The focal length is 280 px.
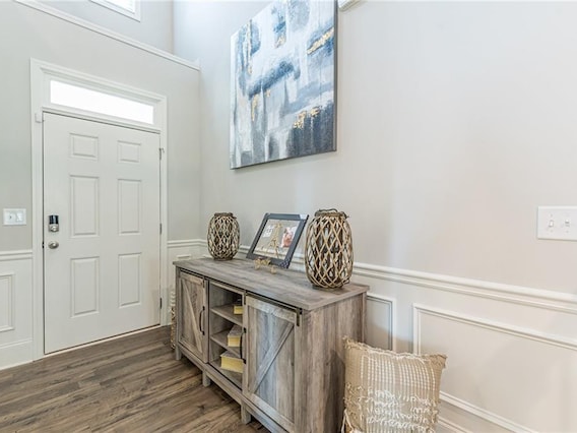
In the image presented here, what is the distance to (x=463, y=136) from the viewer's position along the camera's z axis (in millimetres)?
1284

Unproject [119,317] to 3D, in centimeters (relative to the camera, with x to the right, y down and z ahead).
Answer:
(-166, 99, 288)

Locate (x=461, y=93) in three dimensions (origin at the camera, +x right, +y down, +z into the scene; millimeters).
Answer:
(814, -579, 1291)

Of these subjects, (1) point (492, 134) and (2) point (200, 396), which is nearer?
(1) point (492, 134)

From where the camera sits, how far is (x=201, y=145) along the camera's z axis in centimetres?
336

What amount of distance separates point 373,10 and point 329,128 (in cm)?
70

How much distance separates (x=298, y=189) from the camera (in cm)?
213

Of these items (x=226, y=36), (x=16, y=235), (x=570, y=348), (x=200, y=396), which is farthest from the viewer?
(x=226, y=36)

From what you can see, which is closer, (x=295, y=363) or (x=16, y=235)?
(x=295, y=363)

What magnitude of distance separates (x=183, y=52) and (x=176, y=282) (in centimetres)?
297

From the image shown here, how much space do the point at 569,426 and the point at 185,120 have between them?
3710 millimetres

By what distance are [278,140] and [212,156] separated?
1215 millimetres

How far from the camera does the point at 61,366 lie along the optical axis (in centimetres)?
234

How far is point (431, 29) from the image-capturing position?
1.40 metres

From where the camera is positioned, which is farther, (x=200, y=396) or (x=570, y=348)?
(x=200, y=396)

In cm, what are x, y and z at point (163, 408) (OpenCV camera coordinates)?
(-77, 119, 180)

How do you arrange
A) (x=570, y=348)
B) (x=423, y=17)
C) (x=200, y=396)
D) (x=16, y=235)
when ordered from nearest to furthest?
(x=570, y=348) → (x=423, y=17) → (x=200, y=396) → (x=16, y=235)

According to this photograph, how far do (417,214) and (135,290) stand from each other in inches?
110

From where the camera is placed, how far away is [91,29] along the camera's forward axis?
2.73m

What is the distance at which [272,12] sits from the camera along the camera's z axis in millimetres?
2253

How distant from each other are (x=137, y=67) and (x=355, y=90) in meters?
2.43

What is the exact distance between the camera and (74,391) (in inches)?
78.6

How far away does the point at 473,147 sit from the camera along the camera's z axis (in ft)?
4.11
